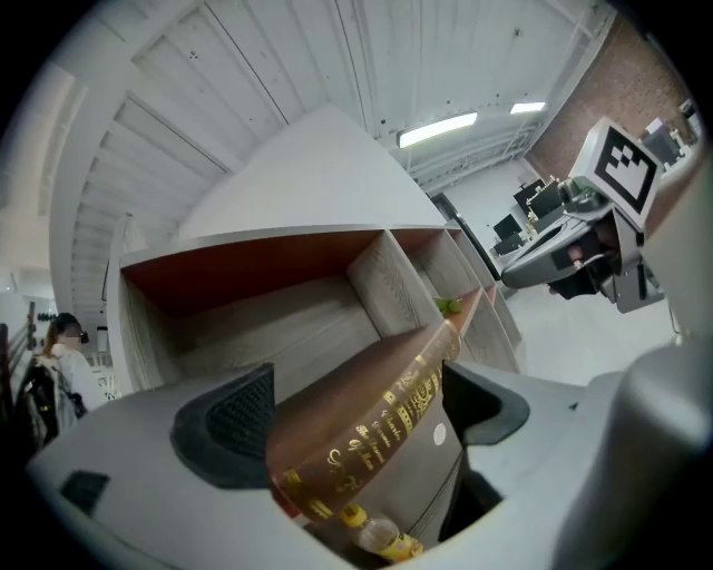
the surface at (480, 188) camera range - 3141 mm
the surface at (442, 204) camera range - 3413 mm
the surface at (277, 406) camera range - 168 mm
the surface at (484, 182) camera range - 3122 mm
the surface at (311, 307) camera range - 269 mm
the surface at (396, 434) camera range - 88 mm
